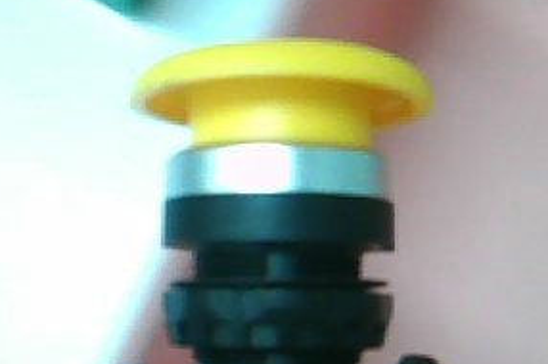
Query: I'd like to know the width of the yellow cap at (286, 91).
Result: 1.1 cm
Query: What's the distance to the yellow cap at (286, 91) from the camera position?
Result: 10.6 cm
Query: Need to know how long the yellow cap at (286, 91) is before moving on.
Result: 3.5 cm
